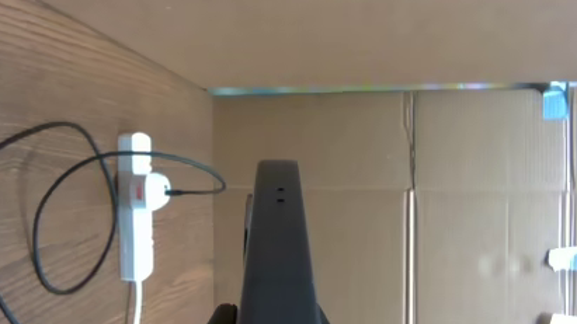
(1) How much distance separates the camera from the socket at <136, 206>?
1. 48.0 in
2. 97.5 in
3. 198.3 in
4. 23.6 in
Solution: 4.
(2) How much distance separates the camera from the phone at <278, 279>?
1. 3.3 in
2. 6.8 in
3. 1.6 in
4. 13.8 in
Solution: 1.
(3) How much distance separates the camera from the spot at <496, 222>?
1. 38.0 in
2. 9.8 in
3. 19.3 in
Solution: 1.
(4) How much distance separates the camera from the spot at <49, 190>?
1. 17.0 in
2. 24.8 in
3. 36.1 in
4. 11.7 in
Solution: 1.
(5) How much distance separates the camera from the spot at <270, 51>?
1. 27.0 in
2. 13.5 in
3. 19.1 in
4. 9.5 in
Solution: 1.
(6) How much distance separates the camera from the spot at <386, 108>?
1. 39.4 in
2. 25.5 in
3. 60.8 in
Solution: 1.
